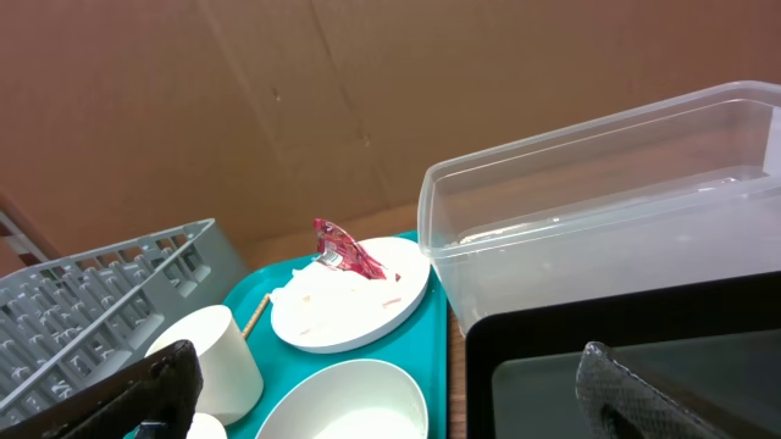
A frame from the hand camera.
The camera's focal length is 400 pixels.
Checking alignment with the chopstick: does the arm go left or right? Left
If the gripper moves 10 centimetres in the direction it points, is it still short of the chopstick, or not? (Y/N) Y
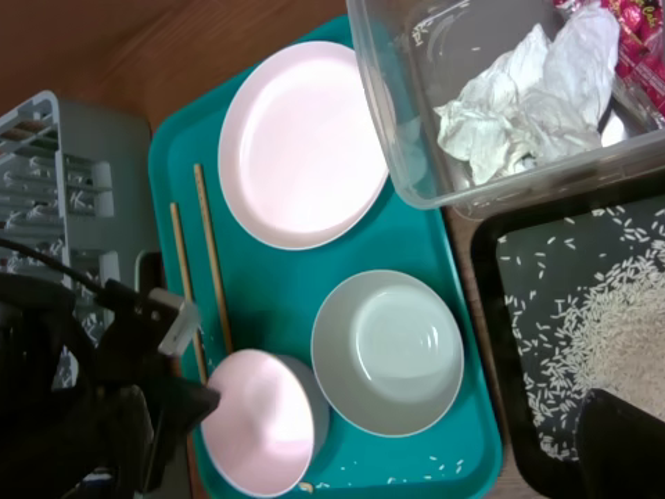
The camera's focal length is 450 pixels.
Checking alignment with the round pinkish-white plate @ (304, 172): does the arm go left or right? Left
If the gripper moves 77 centimetres in the direction it points, is it still short of the chopstick @ (175, 208), or not? (Y/N) N
